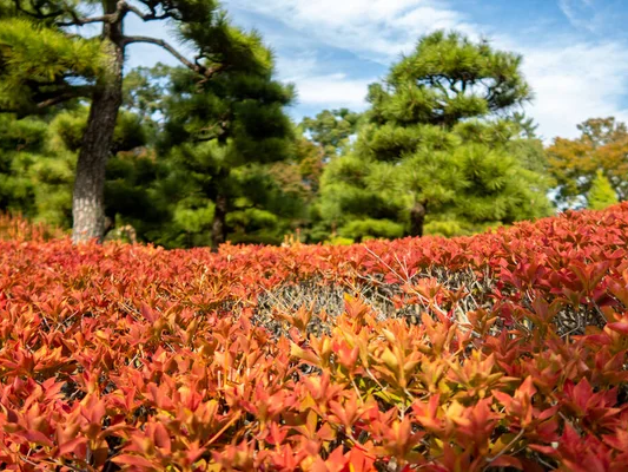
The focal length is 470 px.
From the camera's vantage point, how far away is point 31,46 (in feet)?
18.6

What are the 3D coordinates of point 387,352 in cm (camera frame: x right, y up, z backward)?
(14, -23, -93)

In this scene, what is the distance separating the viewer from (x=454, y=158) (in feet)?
28.3

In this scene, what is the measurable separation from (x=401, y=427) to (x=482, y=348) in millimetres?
477

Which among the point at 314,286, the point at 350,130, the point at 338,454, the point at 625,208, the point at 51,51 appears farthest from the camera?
the point at 350,130

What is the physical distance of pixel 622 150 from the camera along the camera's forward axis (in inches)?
1084

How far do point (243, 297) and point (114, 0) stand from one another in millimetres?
7882

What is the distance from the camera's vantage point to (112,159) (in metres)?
10.1

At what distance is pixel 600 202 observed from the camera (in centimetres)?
2274

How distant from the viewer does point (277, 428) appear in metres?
0.86

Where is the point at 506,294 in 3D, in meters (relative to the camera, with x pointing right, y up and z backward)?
(0.75, -0.23, -1.87)

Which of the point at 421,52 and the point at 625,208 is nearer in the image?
the point at 625,208

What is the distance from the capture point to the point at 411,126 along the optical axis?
9.93 m

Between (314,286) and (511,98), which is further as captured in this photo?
(511,98)

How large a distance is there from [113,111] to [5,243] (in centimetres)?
366

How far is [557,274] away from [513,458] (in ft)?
2.78

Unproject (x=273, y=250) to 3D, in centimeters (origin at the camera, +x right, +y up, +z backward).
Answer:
(-31, -11, -366)

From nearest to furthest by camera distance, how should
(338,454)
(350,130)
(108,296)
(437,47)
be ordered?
1. (338,454)
2. (108,296)
3. (437,47)
4. (350,130)

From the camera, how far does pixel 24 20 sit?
253 inches

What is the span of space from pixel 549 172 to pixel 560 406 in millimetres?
33647

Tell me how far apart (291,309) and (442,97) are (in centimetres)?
868

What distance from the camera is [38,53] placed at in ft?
18.7

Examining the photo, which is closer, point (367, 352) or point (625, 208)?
point (367, 352)
